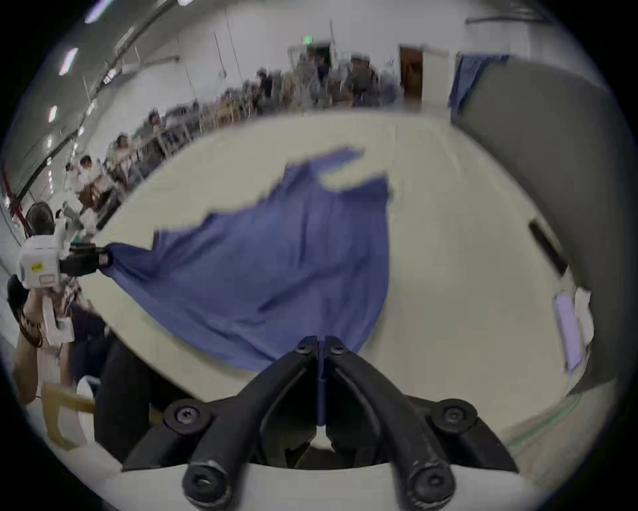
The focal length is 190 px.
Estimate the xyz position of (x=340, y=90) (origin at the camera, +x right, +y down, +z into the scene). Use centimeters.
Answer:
(44.2, -344.2, 294.5)

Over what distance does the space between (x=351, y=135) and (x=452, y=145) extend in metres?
0.439

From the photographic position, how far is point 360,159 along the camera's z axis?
50.4 cm

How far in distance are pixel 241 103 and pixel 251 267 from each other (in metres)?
5.828

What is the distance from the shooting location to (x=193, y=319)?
25.5cm

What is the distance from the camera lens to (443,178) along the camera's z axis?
0.417 meters

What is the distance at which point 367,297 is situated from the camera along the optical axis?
0.824ft

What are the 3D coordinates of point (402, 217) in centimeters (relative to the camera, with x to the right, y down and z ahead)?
(16.1, -7.4, 33.9)

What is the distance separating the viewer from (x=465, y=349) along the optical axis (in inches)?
7.11

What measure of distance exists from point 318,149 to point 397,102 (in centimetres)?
551.8

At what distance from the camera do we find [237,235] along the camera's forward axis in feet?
1.179

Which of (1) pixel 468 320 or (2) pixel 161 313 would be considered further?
(2) pixel 161 313

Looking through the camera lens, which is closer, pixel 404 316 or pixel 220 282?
pixel 404 316

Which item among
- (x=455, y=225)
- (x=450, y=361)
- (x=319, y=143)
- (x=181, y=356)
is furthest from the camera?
(x=319, y=143)

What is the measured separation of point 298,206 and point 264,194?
11.5cm

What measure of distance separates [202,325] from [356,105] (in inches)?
182.27

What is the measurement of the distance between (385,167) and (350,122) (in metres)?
0.549

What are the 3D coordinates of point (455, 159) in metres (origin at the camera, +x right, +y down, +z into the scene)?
(0.476, -0.334, 0.488)

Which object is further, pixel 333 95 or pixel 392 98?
pixel 392 98

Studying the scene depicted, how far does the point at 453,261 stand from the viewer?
26.4cm

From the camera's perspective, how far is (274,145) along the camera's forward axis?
668 mm

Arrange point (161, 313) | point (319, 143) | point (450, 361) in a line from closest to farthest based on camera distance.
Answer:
point (450, 361)
point (161, 313)
point (319, 143)

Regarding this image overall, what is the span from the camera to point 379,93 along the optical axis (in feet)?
12.209
